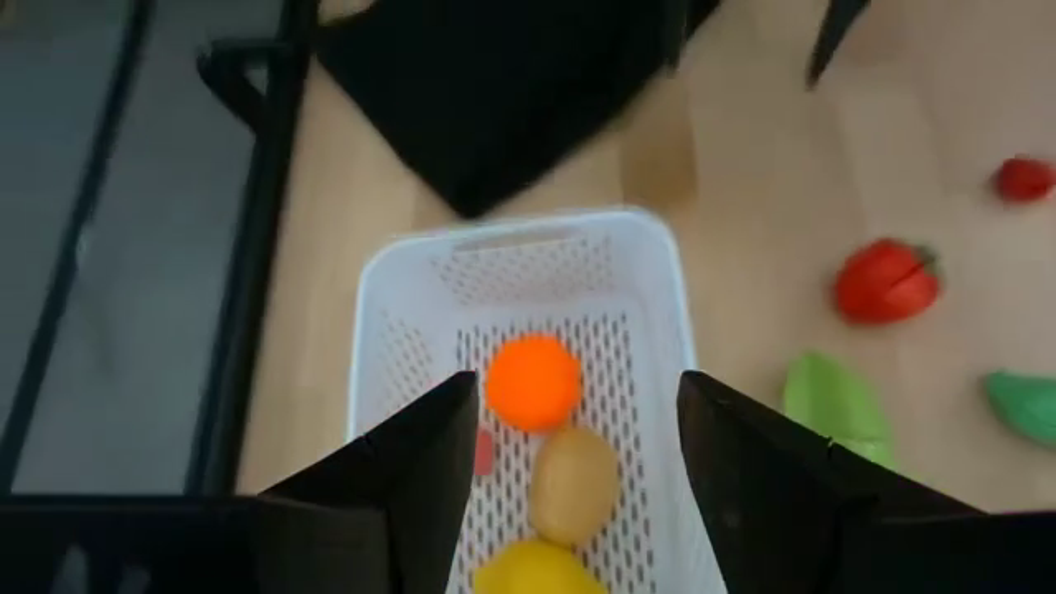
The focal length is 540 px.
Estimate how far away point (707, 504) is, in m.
0.091
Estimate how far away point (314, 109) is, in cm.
41.1
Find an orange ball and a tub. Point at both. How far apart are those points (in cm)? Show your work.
Orange ball: at (535, 383), depth ~ 27.1 cm
Tub: at (413, 330), depth ~ 29.9 cm
Offset across the image ~ 7.3 cm
Depth offset = 29.9 - 27.1 = 2.8 cm
Straight-line distance = sqrt(offset across the image**2 + depth offset**2) = sqrt(7.3**2 + 2.8**2) = 7.8 cm
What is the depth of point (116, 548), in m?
0.035
